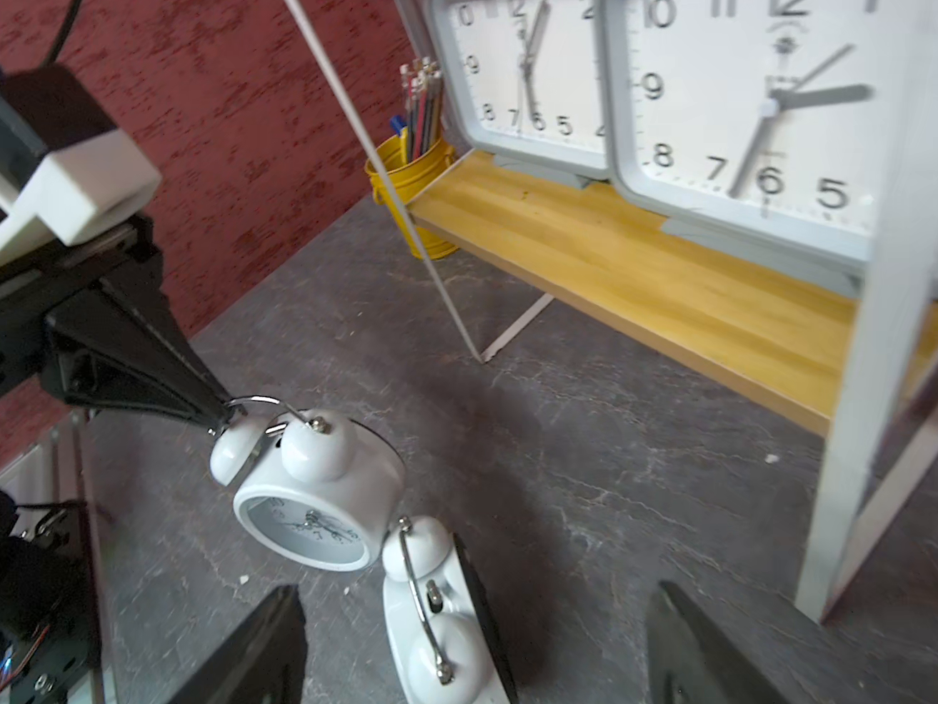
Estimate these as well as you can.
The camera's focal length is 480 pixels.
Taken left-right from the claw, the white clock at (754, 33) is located 0.097 meters to the right.
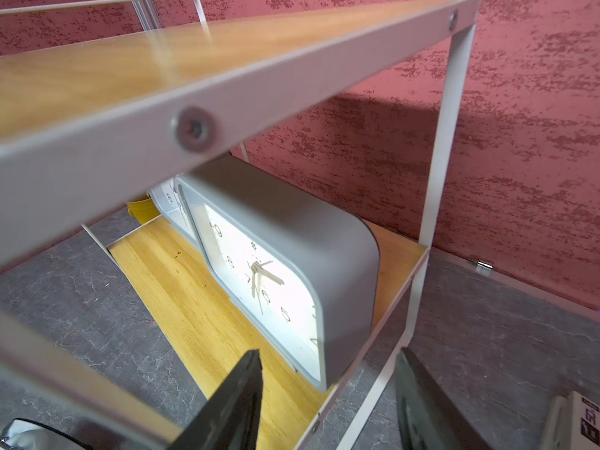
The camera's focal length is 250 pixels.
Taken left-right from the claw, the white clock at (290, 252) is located 0.016 meters to the left.
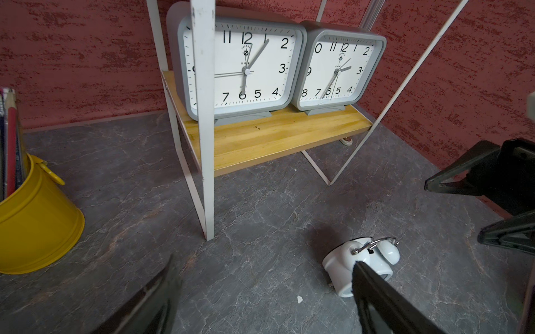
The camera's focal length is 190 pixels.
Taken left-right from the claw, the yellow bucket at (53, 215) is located 0.253 meters to the left.
